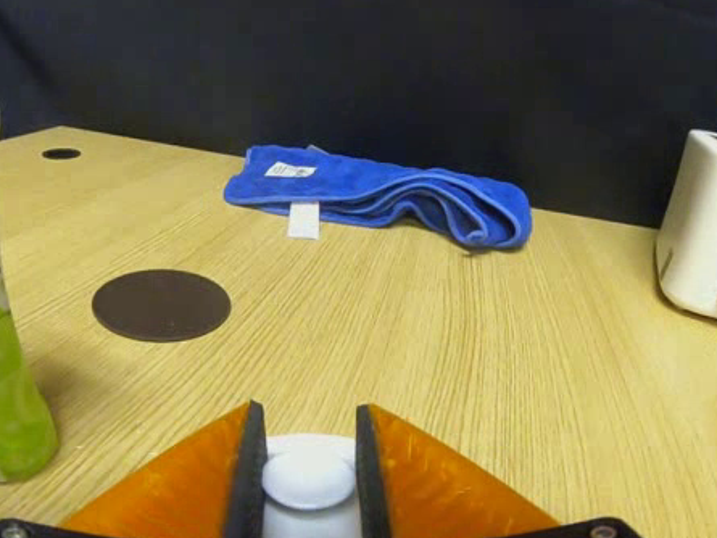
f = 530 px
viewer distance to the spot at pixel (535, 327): 35.2 centimeters.
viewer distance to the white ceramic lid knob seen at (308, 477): 12.9 centimeters.
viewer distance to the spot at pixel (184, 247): 40.9 centimeters.
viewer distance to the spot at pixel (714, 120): 46.6 centimeters.
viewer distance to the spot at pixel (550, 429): 25.2 centimeters.
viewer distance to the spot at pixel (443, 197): 48.3 centimeters.
